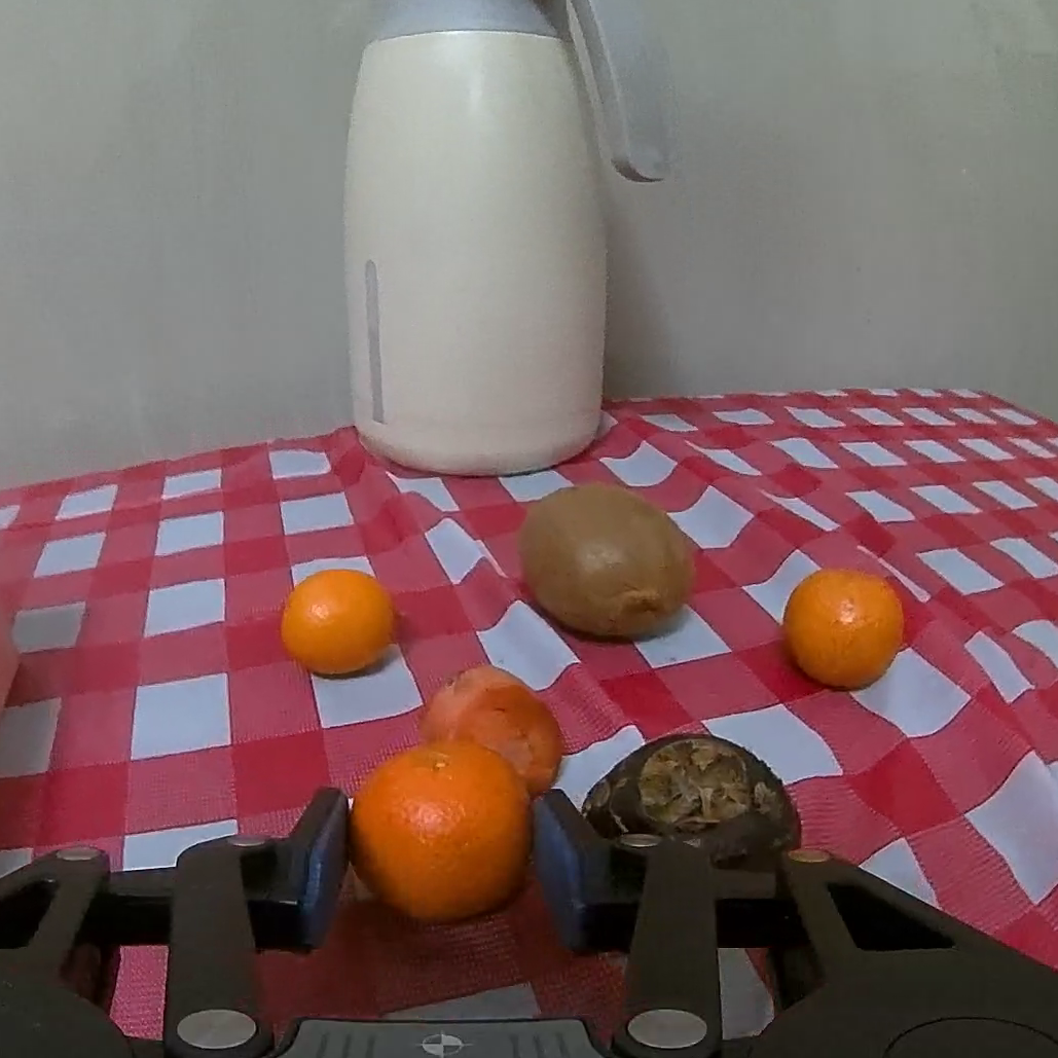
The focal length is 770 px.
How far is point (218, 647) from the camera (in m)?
0.242
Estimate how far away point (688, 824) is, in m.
0.142
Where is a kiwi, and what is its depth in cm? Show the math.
Pixel: (606, 558)
Edge pixels: (521, 560), (692, 560)
Span in pixels = 692 - 521 = 171 px
Real span ≈ 5.2 cm
Distance from the camera = focal length * real span / span in pixels = 770 * 5.2 / 171 = 23.4 cm
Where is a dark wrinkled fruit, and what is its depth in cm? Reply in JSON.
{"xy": [702, 791], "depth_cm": 14.8}
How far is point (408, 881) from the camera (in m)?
0.137
